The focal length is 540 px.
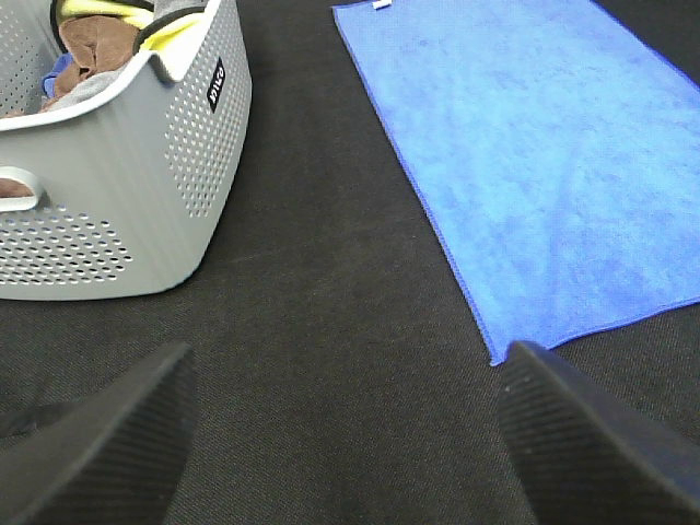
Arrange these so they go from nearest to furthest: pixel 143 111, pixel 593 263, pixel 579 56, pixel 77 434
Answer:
1. pixel 77 434
2. pixel 143 111
3. pixel 593 263
4. pixel 579 56

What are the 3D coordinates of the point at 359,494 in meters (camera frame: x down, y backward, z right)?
(0.159, -0.336, 0.007)

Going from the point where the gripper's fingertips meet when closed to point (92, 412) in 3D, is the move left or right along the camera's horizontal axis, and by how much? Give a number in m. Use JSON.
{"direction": "left", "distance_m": 0.040}

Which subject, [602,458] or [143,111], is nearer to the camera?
[602,458]

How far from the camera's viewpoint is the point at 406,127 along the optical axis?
56.6 centimetres

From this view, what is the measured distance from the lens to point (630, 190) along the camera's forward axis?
19.14 inches

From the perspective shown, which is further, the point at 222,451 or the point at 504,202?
the point at 504,202

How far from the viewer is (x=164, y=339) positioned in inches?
16.51

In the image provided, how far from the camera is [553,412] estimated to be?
95 mm

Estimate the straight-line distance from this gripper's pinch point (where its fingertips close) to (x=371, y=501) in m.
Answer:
0.249

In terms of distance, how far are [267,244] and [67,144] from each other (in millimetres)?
191

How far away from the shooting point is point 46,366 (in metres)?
0.411

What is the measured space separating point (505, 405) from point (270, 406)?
286 millimetres

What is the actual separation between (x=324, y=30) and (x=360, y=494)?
0.570 metres

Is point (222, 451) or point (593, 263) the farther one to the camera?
point (593, 263)

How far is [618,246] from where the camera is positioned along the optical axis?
44.7 cm

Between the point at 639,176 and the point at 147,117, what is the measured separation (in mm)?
422

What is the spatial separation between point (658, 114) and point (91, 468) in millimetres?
611

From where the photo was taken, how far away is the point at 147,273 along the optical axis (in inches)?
16.58

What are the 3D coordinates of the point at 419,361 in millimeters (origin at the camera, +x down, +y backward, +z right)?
(89, -392, 52)

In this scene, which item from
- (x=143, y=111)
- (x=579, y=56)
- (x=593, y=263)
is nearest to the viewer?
(x=143, y=111)

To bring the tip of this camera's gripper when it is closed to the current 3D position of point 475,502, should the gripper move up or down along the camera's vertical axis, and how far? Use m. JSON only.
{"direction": "down", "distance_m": 0.128}

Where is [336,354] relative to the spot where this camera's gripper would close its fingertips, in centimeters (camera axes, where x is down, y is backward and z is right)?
(5.5, -27.9, -0.9)

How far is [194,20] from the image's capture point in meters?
0.523

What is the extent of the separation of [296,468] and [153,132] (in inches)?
9.44

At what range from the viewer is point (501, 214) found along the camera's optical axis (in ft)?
1.570

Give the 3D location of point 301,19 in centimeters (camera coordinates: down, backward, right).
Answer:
(-29.5, -72.9, -6.3)
